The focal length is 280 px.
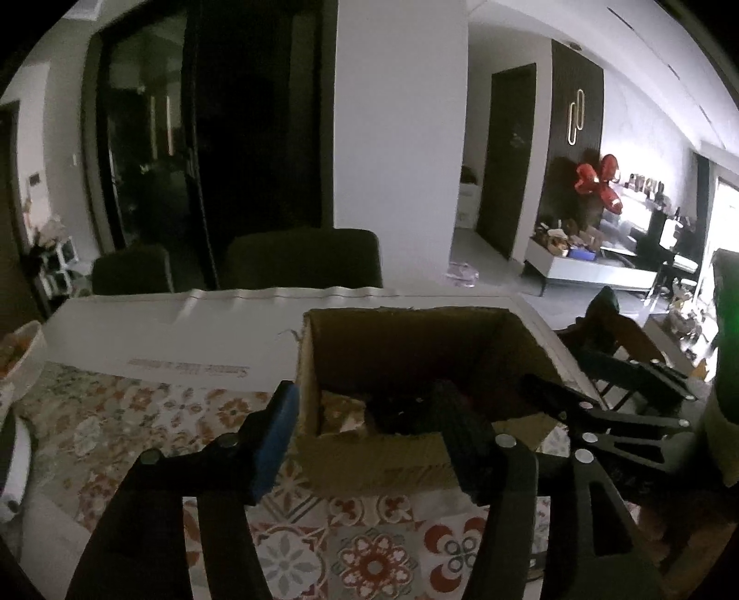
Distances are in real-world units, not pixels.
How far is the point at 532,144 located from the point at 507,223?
2.940ft

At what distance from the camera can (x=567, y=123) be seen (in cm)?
148.9

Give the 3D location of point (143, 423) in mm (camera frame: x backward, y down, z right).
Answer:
(-302, 163, -331)

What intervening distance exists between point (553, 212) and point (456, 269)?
4.053ft

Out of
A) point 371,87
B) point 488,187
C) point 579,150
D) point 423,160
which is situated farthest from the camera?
point 488,187

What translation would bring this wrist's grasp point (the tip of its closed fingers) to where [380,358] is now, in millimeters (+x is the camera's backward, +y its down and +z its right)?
(-191, 16, 16)

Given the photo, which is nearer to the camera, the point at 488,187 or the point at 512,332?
the point at 512,332

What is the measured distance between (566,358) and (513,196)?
8.423 ft

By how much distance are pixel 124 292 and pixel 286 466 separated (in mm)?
719

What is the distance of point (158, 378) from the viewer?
0.376m

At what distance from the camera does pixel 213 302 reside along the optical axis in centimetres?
56.6

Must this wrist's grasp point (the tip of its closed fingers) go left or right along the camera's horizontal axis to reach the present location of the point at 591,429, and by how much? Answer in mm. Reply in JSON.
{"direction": "right", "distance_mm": 95}

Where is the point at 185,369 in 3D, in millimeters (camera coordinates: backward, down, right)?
(-399, 94, -302)

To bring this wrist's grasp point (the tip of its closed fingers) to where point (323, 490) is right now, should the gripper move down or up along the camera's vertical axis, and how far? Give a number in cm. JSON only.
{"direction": "down", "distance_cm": 14.2}

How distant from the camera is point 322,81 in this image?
2.906 feet

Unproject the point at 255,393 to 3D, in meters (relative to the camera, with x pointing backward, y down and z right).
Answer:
(-0.376, 0.114, -0.159)

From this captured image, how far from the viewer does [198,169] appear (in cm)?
114.4

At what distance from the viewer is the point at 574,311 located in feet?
6.120

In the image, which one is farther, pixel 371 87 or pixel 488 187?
pixel 488 187

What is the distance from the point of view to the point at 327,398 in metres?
0.326

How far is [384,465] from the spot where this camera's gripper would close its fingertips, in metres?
0.111

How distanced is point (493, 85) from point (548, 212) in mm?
1735

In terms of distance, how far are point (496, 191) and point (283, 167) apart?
2.437 m

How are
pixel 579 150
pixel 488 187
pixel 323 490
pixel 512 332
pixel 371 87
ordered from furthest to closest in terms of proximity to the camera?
pixel 488 187 → pixel 579 150 → pixel 371 87 → pixel 512 332 → pixel 323 490

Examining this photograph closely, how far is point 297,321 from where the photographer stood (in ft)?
1.713

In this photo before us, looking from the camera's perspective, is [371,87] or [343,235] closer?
[343,235]

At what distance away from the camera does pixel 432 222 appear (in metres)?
1.322
